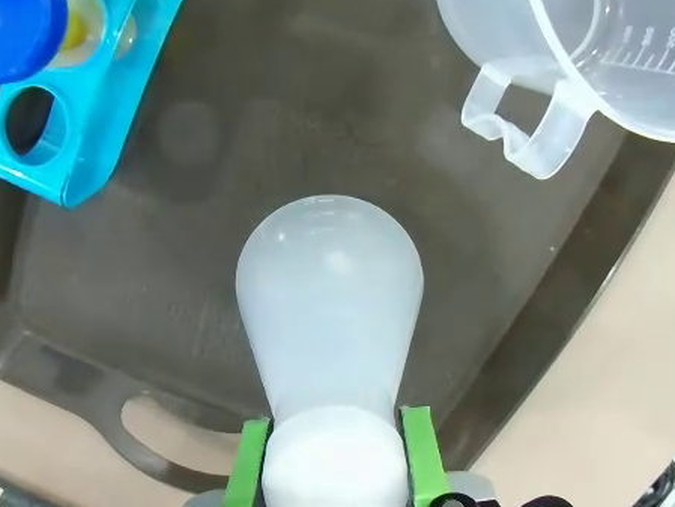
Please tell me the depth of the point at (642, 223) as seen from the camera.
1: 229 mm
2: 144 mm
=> 1
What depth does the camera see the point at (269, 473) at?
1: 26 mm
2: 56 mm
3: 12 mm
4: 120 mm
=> 4
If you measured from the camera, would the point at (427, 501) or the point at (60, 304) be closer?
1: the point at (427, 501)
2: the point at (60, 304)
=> 1
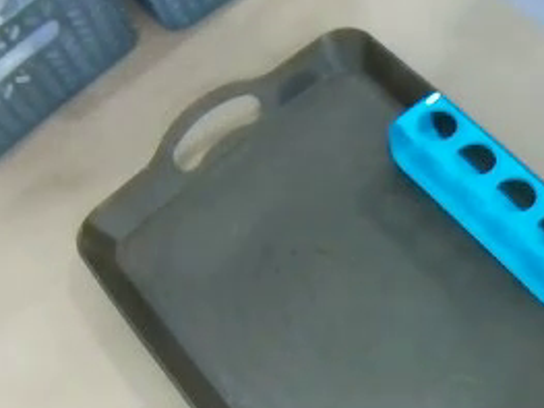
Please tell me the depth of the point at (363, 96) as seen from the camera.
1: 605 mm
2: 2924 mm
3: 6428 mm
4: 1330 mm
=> 1
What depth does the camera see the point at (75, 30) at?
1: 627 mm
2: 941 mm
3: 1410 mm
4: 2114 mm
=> 1
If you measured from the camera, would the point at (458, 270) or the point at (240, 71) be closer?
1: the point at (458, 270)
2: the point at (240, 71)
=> 1
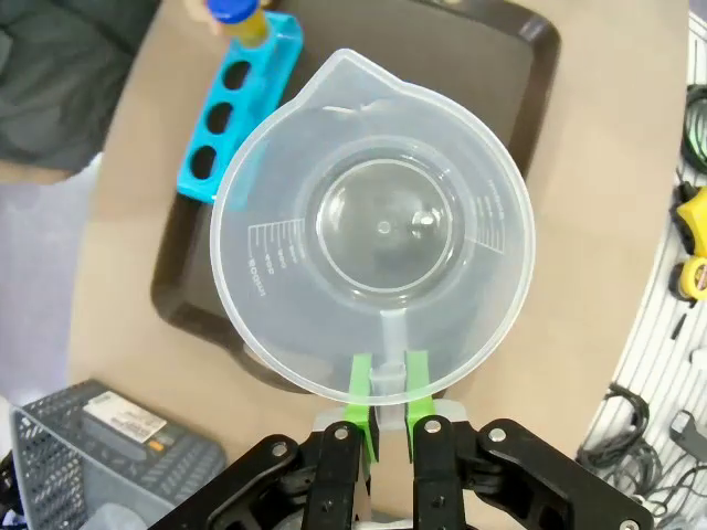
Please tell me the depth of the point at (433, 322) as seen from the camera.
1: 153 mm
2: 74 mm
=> 1
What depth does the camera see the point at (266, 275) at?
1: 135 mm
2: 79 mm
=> 1
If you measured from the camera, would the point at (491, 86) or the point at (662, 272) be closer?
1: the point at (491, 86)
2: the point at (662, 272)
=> 1
